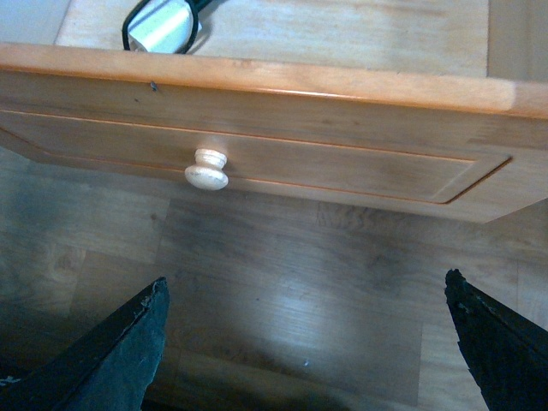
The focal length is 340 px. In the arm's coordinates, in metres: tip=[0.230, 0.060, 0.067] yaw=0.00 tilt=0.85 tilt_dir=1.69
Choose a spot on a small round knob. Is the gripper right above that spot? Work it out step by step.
Small round knob: at (206, 175)
Going straight down, the gripper lands at: (315, 314)
Gap right in the picture ~ -0.055 m
Gap up in the picture ~ 0.065 m
Picture right, in the arm's axes = (cos(yaw), sin(yaw)) = (cos(0.00), sin(0.00)) = (1.000, 0.000)
Picture up, in the arm's axes = (-sin(yaw), cos(yaw)) = (0.000, 1.000)
Move = gap right * picture right + gap up * picture up = -0.055 * (1.000, 0.000) + 0.065 * (0.000, 1.000) = (-0.055, 0.065) m
New position = tip + move = (0.230, 0.060) + (-0.055, 0.065) = (0.175, 0.125) m
Length of the move = sqrt((-0.055)**2 + 0.065**2) = 0.085 m
Lined up (within 0.02 m)? 0.085 >= 0.02, so no
